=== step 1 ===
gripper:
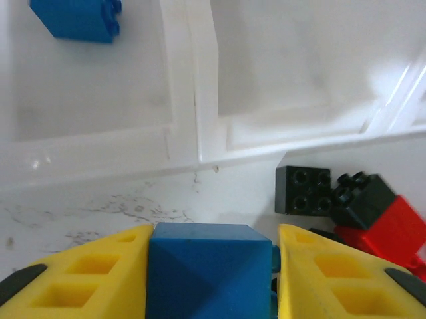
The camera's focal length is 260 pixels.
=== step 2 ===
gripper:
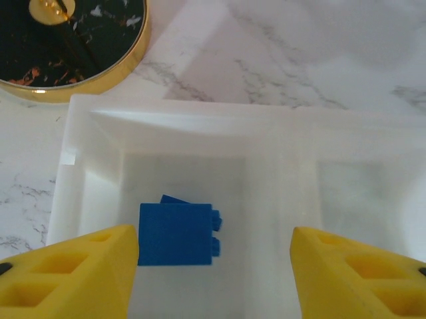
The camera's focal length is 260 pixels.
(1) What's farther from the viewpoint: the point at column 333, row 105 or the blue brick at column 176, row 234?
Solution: The point at column 333, row 105, I'd say.
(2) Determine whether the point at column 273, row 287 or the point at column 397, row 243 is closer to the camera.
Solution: The point at column 273, row 287, by the look of it.
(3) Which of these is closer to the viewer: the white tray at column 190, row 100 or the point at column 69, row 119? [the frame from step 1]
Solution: The white tray at column 190, row 100 is nearer the lens.
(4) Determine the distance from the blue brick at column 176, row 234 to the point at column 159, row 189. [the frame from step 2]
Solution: Close to 7.2 cm.
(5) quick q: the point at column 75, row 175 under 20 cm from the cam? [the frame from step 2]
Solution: yes
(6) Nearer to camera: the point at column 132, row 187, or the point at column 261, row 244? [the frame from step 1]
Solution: The point at column 261, row 244 is nearer the lens.
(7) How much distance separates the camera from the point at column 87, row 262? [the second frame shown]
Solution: About 6.6 cm.
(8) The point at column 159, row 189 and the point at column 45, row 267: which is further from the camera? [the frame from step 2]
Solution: The point at column 159, row 189 is more distant.
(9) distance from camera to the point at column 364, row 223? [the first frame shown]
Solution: Its depth is about 15.6 cm.
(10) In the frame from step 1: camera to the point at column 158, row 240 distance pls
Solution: 8.1 cm from the camera.
